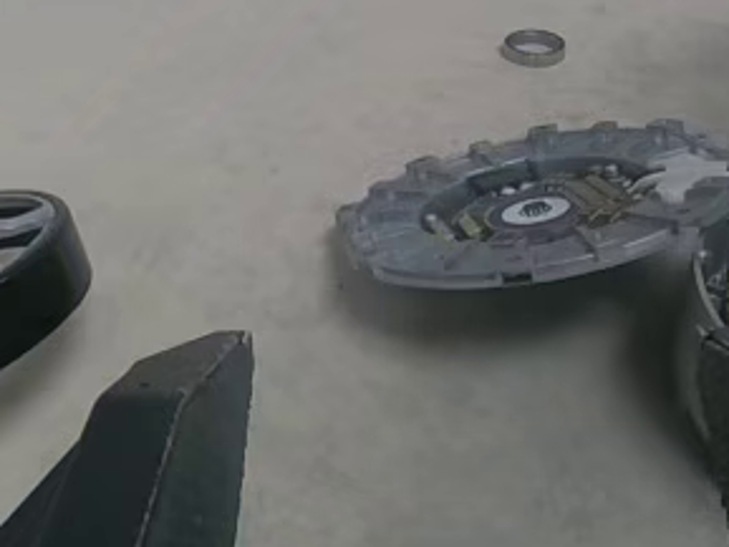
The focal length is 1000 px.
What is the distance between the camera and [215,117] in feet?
0.981

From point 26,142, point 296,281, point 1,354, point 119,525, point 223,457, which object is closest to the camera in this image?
point 119,525

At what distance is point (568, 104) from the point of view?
0.293 metres

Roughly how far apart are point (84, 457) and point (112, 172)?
0.211 meters

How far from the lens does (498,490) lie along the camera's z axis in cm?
17.7

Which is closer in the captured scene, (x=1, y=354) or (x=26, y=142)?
(x=1, y=354)

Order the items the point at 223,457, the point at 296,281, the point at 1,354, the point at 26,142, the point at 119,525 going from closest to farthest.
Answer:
the point at 119,525
the point at 223,457
the point at 1,354
the point at 296,281
the point at 26,142

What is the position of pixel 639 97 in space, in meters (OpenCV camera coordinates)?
(0.081, -0.052, 0.295)

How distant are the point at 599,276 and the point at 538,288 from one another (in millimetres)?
14

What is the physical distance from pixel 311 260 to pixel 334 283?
0.011 metres

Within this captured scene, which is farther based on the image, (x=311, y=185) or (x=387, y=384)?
(x=311, y=185)

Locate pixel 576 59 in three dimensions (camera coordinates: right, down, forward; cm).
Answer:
(6.7, -6.8, 31.8)

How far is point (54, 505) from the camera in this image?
2.77 inches

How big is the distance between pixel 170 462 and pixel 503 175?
0.185 m

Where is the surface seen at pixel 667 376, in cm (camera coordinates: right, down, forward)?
(6.0, 2.1, 19.8)

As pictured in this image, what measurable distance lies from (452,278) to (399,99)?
12.5cm

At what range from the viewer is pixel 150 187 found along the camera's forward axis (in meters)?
0.268

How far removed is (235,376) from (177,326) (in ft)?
0.385

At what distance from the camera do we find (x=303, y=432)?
0.191m

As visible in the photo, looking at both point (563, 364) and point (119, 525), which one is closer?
point (119, 525)

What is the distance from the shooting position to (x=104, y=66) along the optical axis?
330 millimetres

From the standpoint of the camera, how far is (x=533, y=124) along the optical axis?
285 millimetres

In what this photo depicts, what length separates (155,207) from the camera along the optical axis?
0.260 m
